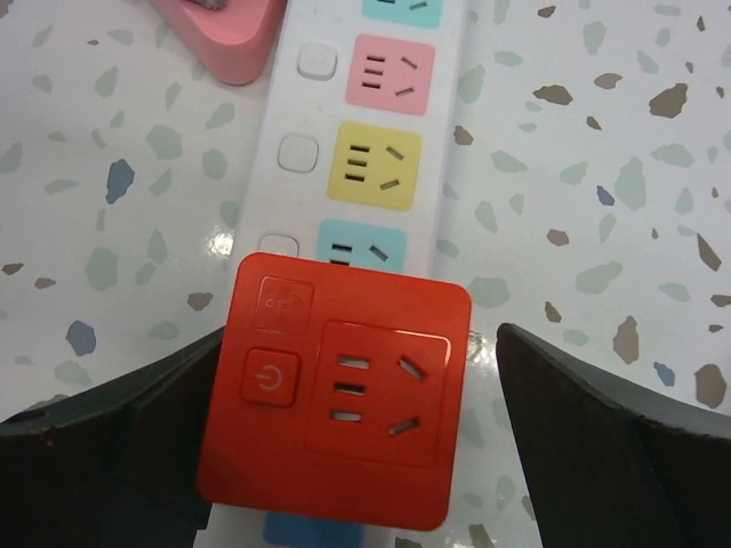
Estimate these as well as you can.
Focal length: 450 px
How far apart are the jaw tips and the red plug, in millimetres? A rough figure will do.
About 45 millimeters.
